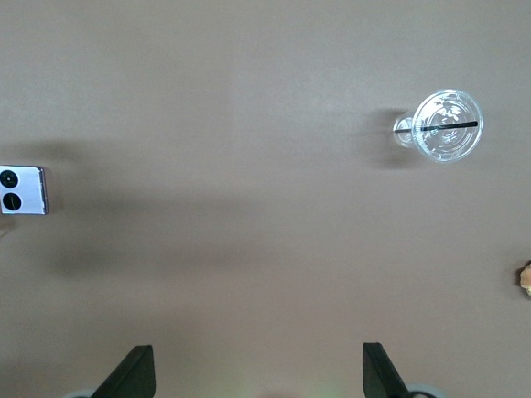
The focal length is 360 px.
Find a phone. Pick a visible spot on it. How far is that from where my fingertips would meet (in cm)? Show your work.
Where the fingertips would meet: pixel (259, 349), depth ≈ 16.4 cm
Phone: pixel (22, 183), depth ≈ 61.4 cm
Ahead = object depth - fingertip depth = 61.4 - 16.4 = 45.0 cm
Right of the fingertips ≈ -44.4 cm
Down from the fingertips ≈ -12.6 cm
Distance = √(ahead² + right² + down²) = √(45.0² + (-44.4)² + (-12.6)²) = 64.5 cm
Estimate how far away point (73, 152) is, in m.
0.618
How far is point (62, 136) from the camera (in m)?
0.612
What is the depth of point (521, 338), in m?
0.704
